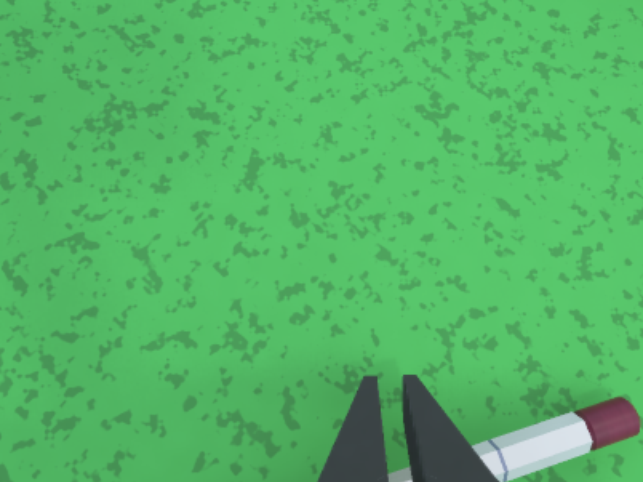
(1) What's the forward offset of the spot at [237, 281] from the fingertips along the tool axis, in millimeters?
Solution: about 18 millimeters
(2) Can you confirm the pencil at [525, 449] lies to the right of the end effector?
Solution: yes
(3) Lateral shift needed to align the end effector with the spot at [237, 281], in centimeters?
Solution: left: 3.6 centimeters
